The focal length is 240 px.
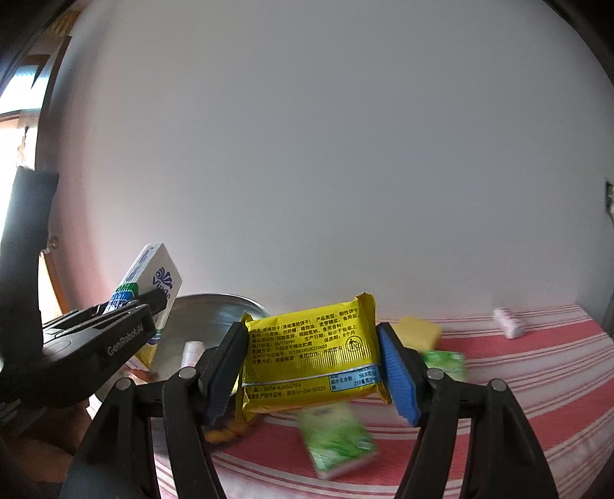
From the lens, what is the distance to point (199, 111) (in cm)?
33.9

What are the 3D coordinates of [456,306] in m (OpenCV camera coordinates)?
(0.279, 0.078, 0.380)

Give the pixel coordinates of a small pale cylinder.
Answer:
(191, 355)

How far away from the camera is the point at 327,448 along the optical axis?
0.538 feet

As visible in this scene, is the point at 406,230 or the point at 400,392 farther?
the point at 406,230

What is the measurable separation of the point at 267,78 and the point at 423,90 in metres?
0.25

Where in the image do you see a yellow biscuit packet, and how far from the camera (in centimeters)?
(312, 357), 10.2 centimeters

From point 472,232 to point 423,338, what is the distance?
0.20 meters

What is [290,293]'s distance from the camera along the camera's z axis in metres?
0.43

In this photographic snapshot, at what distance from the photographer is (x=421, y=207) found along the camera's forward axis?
33.7cm

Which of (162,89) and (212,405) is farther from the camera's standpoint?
(162,89)

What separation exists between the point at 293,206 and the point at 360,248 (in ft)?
0.42

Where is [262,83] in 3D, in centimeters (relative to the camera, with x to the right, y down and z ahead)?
(-7.3, -29.8, 30.6)

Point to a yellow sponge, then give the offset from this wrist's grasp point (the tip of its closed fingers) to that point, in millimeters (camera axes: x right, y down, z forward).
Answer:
[420, 330], offset (167, 61, 187)

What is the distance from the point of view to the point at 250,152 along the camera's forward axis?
355 millimetres

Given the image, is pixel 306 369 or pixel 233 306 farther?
pixel 233 306

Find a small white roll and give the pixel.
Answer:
(508, 328)

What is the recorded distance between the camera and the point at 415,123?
0.954ft

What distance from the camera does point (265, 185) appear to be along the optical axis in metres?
0.37

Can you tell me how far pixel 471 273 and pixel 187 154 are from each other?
563mm

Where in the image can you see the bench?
(518, 387)

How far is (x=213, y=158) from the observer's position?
0.37 m

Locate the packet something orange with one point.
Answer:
(224, 433)
